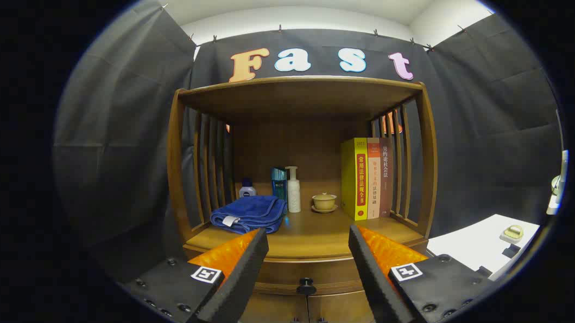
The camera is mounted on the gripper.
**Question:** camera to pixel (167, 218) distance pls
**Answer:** Around 77.5 cm.

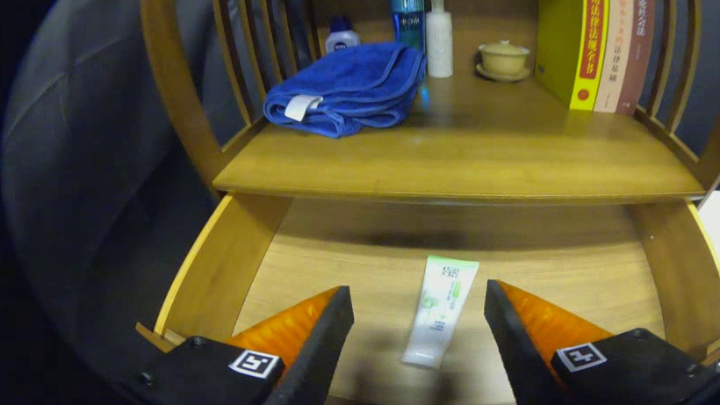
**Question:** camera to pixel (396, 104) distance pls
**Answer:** Around 29.5 cm.

